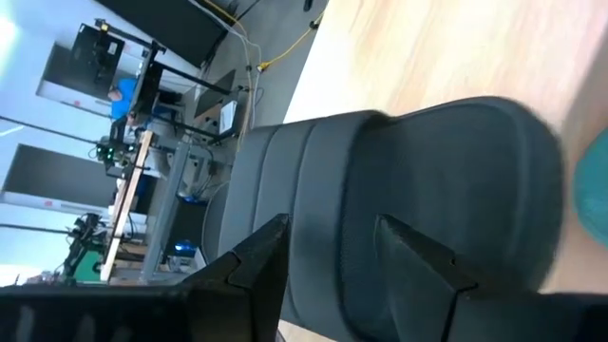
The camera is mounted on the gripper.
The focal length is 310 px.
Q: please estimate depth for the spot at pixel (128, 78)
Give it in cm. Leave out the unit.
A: 311.1
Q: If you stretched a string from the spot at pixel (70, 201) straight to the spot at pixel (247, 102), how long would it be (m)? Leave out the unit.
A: 2.400
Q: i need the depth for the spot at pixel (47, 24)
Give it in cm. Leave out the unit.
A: 355.7
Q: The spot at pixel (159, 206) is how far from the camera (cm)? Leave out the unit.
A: 290.0
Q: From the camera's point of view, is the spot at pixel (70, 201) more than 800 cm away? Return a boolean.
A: false
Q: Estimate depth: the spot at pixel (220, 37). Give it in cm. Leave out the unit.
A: 425.3
